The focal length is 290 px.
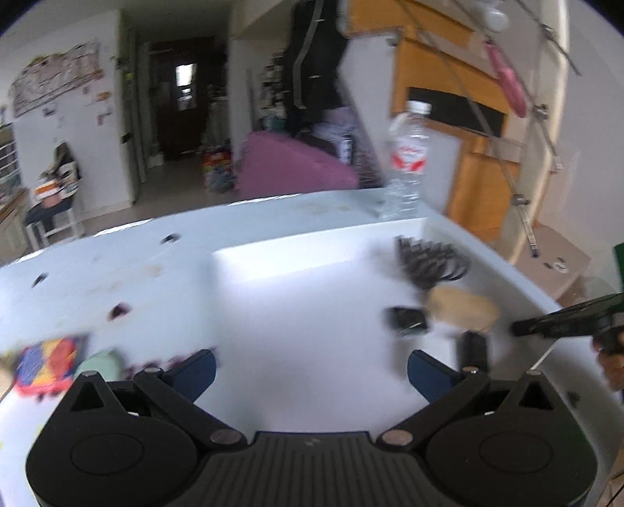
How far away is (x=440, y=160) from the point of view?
0.534m

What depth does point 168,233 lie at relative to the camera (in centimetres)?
44.2

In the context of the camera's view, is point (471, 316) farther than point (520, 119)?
No

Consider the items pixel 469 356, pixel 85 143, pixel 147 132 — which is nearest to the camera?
pixel 469 356

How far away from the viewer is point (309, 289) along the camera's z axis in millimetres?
343

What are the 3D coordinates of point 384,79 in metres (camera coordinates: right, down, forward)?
(0.184, -0.519, 0.588)

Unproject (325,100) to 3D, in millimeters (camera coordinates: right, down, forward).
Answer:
(43, -588, 800)

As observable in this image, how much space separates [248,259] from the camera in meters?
0.332

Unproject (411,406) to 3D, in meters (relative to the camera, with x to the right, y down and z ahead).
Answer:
(0.087, 0.106, 0.227)

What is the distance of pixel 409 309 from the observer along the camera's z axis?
1.015ft

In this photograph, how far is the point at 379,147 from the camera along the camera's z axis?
0.702 meters

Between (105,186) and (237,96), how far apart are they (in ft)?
4.765

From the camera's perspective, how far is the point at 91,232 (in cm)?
191.5

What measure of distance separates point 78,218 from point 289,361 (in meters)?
2.315

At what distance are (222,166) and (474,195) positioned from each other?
251.3 cm

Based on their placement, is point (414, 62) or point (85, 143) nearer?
point (414, 62)

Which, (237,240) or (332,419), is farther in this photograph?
(237,240)

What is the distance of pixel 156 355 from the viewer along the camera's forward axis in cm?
25.4

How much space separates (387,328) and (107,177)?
276.1 centimetres

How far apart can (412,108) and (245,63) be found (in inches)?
93.38

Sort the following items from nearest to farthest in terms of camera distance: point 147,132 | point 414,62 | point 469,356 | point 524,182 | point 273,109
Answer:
point 469,356 < point 524,182 < point 414,62 < point 273,109 < point 147,132

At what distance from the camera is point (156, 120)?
10.811 feet

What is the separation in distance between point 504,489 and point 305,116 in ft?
3.120
